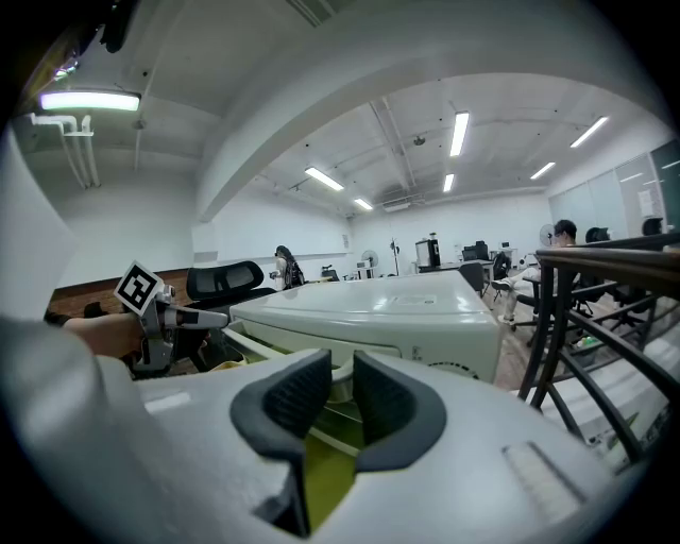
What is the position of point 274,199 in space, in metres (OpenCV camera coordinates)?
(-1.576, -1.656, 3.415)

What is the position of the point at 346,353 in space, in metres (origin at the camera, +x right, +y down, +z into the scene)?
(0.005, 0.081, 0.144)

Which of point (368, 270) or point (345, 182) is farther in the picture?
point (368, 270)

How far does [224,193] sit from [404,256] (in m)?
5.396

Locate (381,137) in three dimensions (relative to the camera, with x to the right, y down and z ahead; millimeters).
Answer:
(779, -2564, 2531)

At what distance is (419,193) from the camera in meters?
4.838

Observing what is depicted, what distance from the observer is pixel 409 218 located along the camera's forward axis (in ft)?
17.610

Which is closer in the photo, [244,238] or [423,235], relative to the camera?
[244,238]

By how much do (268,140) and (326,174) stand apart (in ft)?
6.774

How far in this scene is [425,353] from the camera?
101 mm

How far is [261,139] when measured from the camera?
104.6 centimetres

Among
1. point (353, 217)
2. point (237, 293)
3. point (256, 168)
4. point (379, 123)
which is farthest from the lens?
point (353, 217)

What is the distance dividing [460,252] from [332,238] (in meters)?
4.343

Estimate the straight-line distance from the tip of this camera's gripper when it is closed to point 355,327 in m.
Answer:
0.034

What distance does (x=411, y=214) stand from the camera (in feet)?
17.483

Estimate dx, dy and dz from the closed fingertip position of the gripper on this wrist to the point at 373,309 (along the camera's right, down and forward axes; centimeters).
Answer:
(3.9, -1.3, 4.9)

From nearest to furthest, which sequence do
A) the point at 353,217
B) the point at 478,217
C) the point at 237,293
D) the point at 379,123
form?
the point at 237,293 → the point at 379,123 → the point at 478,217 → the point at 353,217

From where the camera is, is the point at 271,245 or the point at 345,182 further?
the point at 345,182

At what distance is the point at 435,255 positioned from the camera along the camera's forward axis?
233.8 centimetres

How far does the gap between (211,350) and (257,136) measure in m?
1.631

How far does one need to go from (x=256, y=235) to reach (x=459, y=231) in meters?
5.902

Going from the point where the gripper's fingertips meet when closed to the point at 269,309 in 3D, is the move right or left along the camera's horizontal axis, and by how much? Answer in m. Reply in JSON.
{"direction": "left", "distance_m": 0.103}

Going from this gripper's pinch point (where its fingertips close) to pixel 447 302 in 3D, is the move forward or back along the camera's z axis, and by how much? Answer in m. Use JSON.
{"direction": "forward", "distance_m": 0.031}

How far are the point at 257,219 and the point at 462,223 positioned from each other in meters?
5.983

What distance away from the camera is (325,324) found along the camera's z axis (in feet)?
0.506

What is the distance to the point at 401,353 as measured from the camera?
11.3 centimetres

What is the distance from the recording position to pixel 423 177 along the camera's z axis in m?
4.346
